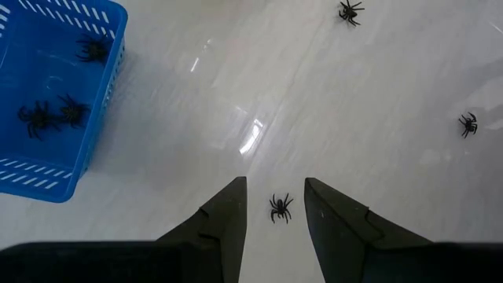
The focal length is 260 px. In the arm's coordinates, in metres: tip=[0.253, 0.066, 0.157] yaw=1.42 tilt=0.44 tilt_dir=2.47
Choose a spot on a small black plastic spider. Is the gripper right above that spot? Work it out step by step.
Small black plastic spider: pixel (74, 110)
Spot straight below the gripper: (227, 167)
Offset right in the image ~ -0.142 m
Offset up in the image ~ 0.053 m
Image right, in the arm's axes = (cos(yaw), sin(yaw)) = (cos(1.42), sin(1.42)) = (0.150, 0.989)
Image up, in the arm's axes = (-sin(yaw), cos(yaw)) = (-0.989, 0.150)
Move = offset right * image right + offset up * image up = -0.142 * (0.150, 0.989) + 0.053 * (-0.989, 0.150) = (-0.074, -0.132) m
New position = tip + move = (0.253, 0.066) + (-0.074, -0.132) = (0.179, -0.066) m
Distance to move = sqrt((-0.074)**2 + (-0.132)**2) = 0.151 m
Lined up (within 0.02 m)? 0.151 >= 0.02, so no
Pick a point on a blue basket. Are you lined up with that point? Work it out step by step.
Blue basket: pixel (44, 73)
Spot straight below the gripper: (227, 167)
Offset right in the image ~ -0.166 m
Offset up in the image ~ 0.086 m
Image right, in the arm's axes = (cos(yaw), sin(yaw)) = (cos(1.42), sin(1.42)) = (0.150, 0.989)
Image up, in the arm's axes = (-sin(yaw), cos(yaw)) = (-0.989, 0.150)
Move = offset right * image right + offset up * image up = -0.166 * (0.150, 0.989) + 0.086 * (-0.989, 0.150) = (-0.110, -0.151) m
New position = tip + move = (0.253, 0.066) + (-0.110, -0.151) = (0.143, -0.085) m
Distance to move = sqrt((-0.110)**2 + (-0.151)**2) = 0.187 m
Lined up (within 0.02 m)? 0.187 >= 0.02, so no
